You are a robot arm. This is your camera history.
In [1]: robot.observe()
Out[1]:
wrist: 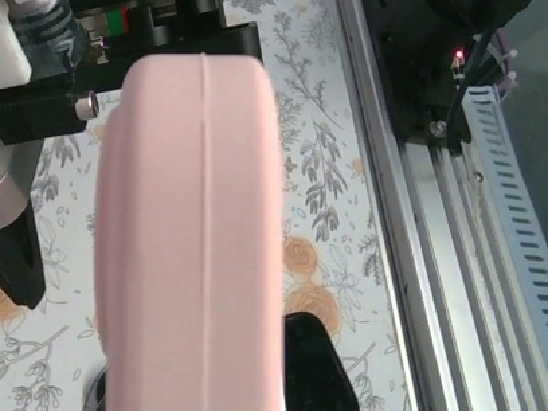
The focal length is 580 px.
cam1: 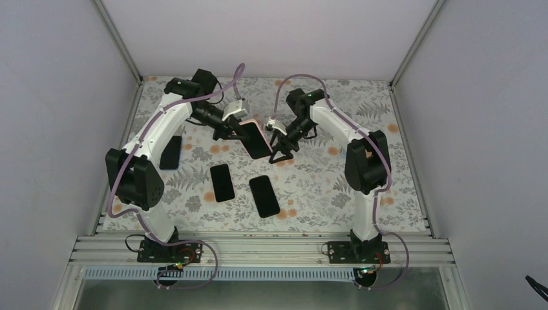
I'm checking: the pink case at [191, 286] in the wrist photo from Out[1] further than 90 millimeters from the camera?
no
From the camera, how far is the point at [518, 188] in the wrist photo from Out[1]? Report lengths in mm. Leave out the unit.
531
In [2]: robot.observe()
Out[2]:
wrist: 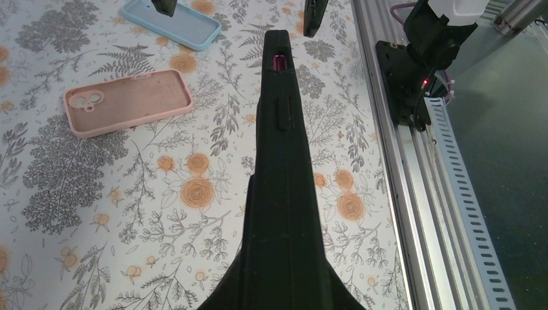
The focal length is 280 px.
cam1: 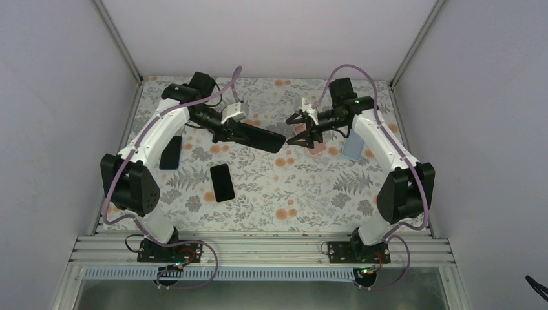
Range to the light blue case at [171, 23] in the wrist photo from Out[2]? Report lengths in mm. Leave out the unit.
467
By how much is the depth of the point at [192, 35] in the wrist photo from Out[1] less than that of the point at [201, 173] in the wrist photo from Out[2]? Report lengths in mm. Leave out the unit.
205
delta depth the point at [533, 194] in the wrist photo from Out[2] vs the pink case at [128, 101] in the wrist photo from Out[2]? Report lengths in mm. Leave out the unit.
82
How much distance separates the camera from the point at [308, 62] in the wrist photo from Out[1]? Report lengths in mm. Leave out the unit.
514
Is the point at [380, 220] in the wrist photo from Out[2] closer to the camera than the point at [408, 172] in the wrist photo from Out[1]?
yes
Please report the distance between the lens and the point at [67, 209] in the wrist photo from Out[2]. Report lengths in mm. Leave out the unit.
302
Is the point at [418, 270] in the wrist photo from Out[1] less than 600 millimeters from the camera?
yes
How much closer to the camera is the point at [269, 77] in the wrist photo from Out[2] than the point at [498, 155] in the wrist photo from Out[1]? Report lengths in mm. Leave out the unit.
446
